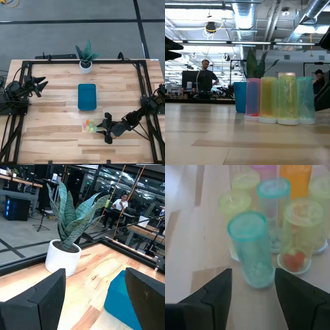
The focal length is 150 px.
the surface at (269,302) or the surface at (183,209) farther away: the surface at (183,209)
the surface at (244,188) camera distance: 4.2 inches
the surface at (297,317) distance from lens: 3.0 inches
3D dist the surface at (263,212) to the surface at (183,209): 5.6 inches
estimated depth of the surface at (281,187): 3.8 inches
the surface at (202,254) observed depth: 6.0 inches
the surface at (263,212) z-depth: 4.2 inches
